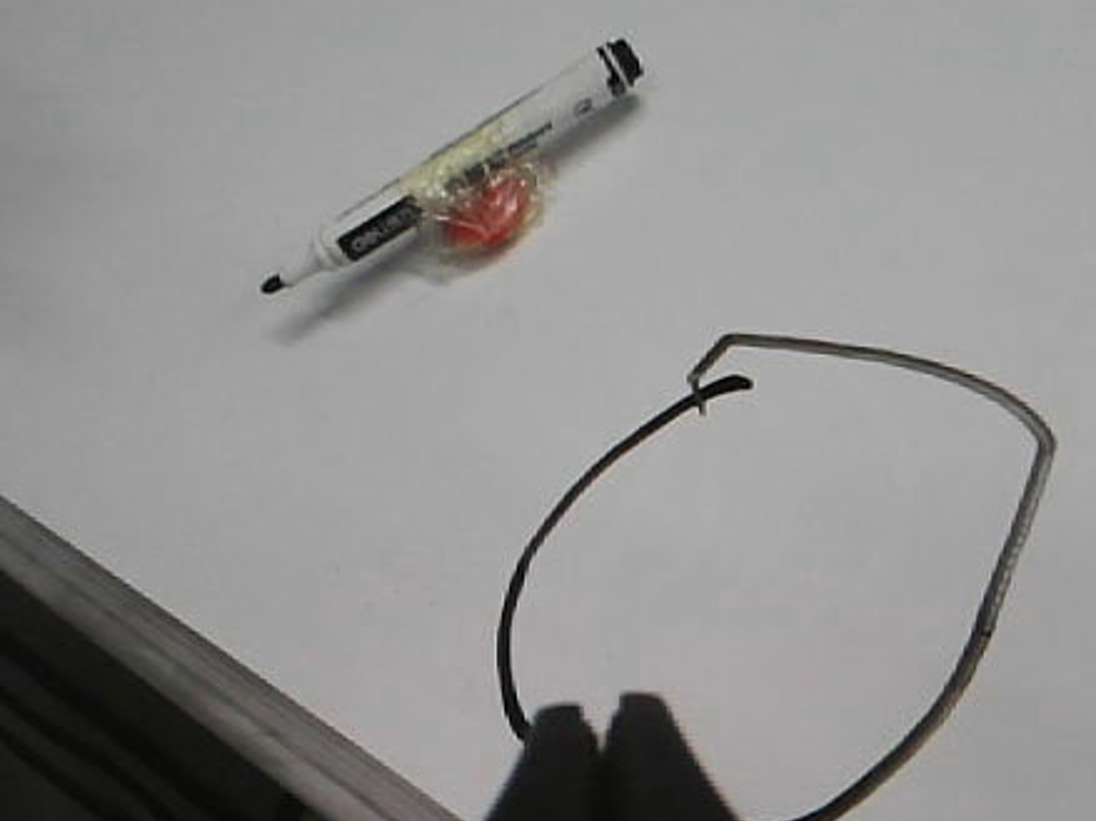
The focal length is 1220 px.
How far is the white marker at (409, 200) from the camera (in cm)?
38.6
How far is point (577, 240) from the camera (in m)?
0.375
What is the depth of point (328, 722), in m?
0.342
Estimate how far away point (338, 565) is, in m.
0.364
